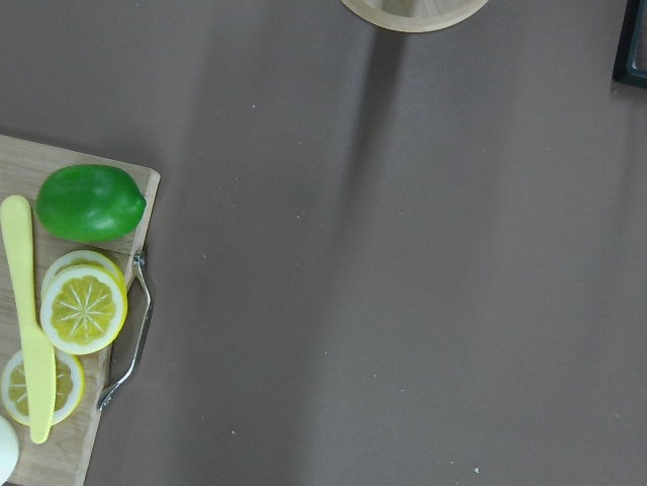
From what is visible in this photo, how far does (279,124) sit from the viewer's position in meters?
0.353

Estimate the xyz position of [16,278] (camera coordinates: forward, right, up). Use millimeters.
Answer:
(326, -215, -26)

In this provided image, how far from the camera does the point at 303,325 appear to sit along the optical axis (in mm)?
341

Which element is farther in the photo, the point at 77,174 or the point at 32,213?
the point at 32,213

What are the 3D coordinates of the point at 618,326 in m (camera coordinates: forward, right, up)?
(0.337, 0.212, -0.061)

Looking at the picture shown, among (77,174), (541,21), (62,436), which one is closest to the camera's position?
(77,174)

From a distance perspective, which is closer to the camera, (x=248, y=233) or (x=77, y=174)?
(x=77, y=174)

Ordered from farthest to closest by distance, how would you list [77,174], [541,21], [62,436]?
1. [541,21]
2. [62,436]
3. [77,174]

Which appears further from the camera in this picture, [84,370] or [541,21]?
[541,21]

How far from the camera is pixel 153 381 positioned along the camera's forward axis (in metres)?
0.341

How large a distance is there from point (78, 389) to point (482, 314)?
0.950 feet

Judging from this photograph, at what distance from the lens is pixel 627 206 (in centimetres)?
34.3

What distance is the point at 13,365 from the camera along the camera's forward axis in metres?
0.325

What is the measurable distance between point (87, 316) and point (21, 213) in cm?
9.2

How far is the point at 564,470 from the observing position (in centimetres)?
33.0

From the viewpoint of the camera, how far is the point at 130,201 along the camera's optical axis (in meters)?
0.301

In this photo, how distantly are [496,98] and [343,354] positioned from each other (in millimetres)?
222

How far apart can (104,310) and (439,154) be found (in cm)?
26.1

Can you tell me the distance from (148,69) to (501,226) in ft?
0.958

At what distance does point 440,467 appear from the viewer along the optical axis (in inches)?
13.06

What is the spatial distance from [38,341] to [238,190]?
0.565 ft

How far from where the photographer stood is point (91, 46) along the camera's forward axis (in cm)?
36.0

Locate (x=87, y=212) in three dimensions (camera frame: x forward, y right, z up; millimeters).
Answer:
(290, -147, 18)
